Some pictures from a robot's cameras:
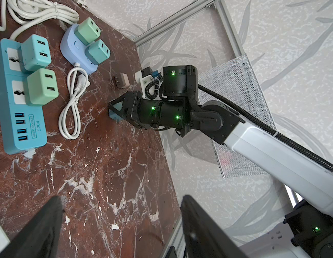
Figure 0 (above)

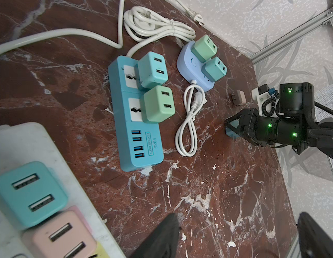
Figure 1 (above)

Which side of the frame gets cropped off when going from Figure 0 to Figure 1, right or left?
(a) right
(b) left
a

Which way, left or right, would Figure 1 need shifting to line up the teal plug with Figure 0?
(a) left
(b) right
a

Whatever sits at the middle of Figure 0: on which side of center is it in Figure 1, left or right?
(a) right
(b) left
a

